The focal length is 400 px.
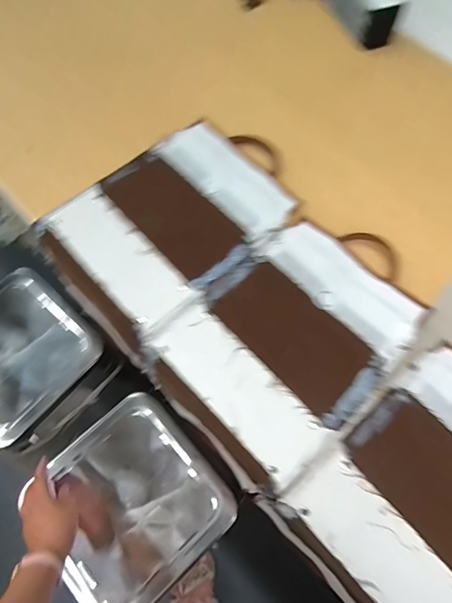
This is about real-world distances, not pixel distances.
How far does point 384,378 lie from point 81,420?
673 millimetres

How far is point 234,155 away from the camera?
631 millimetres

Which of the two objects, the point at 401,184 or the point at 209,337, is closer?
the point at 209,337

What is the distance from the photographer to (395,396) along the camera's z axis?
1.723ft

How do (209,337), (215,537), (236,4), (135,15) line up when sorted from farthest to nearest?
(135,15)
(236,4)
(215,537)
(209,337)

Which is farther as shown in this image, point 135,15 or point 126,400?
point 135,15

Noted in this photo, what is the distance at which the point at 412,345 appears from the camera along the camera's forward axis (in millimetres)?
550

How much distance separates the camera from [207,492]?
0.691 metres

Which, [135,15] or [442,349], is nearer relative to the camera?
[442,349]

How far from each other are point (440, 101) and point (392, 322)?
441mm

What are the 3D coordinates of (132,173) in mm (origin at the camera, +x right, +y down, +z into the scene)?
(-147, -200, 627)

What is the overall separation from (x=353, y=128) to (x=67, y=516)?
2.502 feet

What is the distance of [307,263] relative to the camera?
0.584 meters

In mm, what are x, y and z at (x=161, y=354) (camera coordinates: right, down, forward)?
(-86, 71, 531)

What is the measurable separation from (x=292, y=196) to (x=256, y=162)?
0.081 m

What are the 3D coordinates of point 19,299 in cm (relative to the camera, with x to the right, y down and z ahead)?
(-46.5, -0.4, 90.3)

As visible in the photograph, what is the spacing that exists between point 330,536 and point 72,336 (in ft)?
1.996

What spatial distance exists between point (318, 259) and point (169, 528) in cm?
50.3

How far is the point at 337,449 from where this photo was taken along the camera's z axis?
0.494 meters

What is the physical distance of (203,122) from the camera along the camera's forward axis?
66.2 cm

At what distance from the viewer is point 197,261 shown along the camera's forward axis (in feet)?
1.896

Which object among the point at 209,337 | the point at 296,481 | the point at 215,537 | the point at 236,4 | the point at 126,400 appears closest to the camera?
the point at 296,481

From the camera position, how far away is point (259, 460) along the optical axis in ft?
1.595
